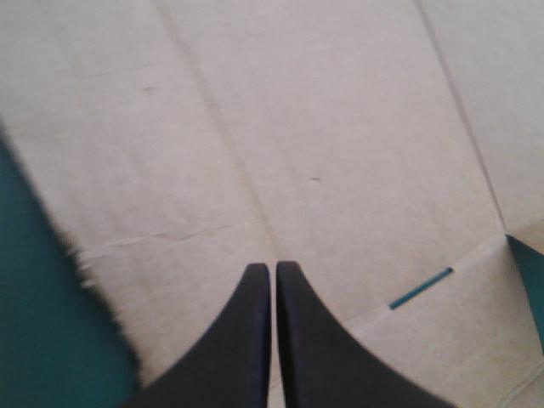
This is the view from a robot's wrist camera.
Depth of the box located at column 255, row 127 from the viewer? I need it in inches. Around 9.7 inches.
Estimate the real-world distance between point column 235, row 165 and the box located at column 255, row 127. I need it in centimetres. My estimate is 2.6 centimetres.
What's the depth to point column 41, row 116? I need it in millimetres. 203 millimetres.
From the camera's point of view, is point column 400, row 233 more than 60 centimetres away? no
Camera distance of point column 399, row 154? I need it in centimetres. 28.6 centimetres from the camera.
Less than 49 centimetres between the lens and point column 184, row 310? yes
